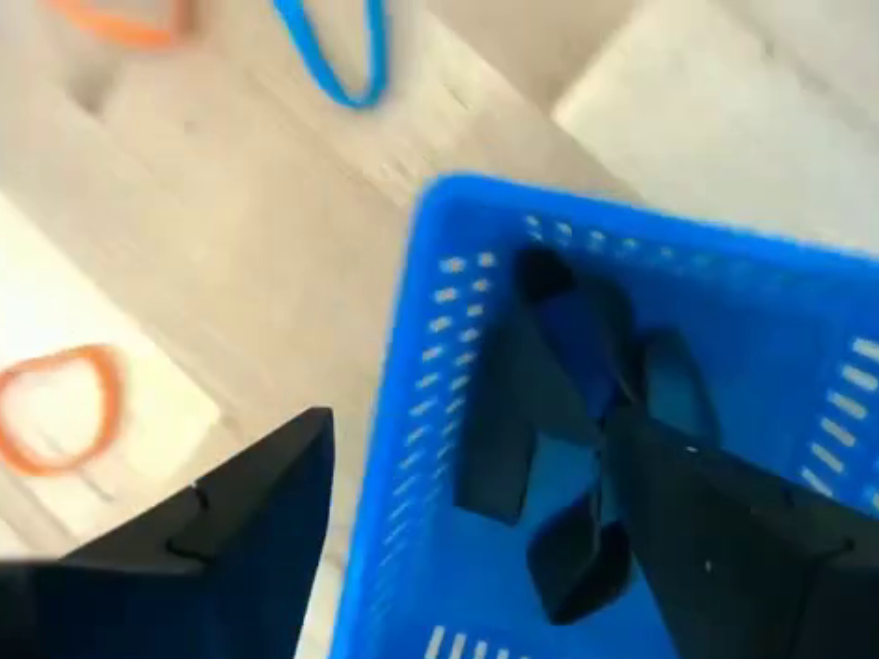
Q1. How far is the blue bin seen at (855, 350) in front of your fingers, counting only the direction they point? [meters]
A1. Approx. 0.040 m.

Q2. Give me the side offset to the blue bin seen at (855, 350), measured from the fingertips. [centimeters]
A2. My estimate is 9.5 cm to the right.

